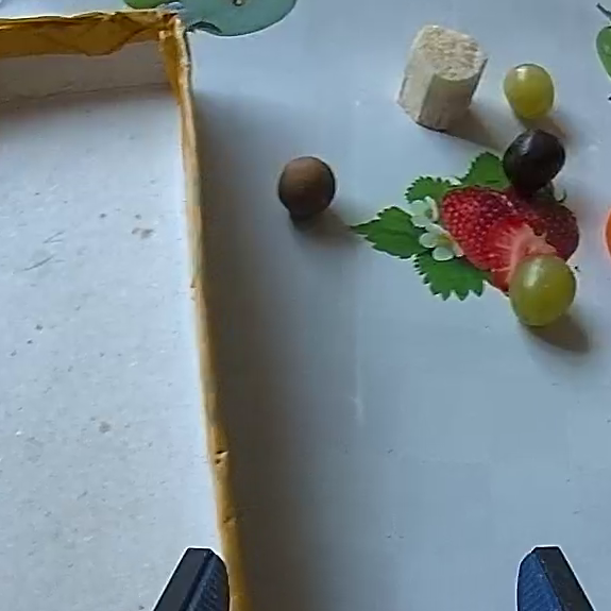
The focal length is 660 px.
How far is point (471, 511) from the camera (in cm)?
19.8
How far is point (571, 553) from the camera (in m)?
0.196
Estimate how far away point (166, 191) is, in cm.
22.3
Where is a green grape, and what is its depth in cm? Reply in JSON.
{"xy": [542, 288], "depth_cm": 21.9}
